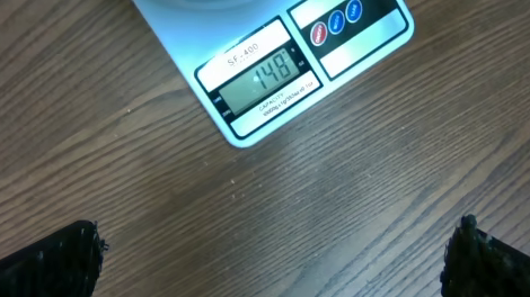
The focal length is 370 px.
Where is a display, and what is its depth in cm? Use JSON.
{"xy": [274, 71], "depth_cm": 24.7}
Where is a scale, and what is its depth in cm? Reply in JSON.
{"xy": [270, 46], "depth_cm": 24.3}
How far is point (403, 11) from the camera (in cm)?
25.2
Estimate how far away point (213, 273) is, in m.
0.261
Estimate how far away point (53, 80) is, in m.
0.255
